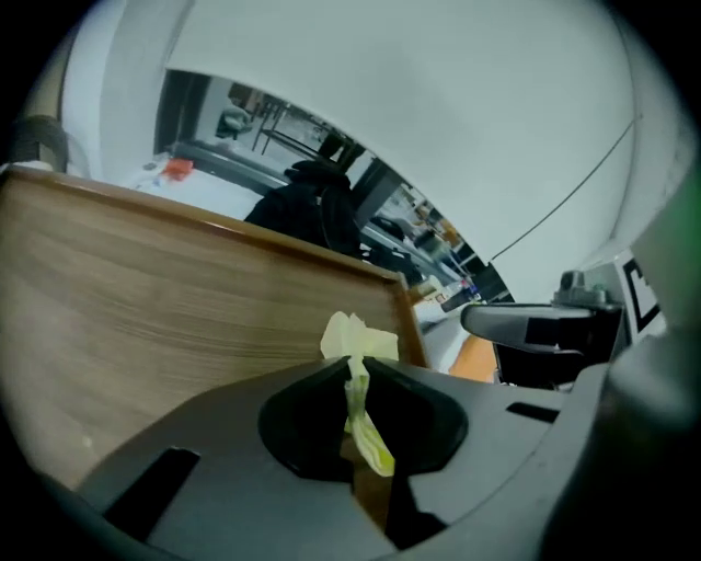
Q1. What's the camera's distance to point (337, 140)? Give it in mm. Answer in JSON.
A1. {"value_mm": 1149}

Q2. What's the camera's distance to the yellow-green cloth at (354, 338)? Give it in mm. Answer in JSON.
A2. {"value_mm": 121}

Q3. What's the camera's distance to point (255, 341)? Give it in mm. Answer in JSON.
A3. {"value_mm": 96}

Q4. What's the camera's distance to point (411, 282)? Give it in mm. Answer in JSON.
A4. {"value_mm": 841}

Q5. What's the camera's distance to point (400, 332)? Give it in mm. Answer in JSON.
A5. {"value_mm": 178}

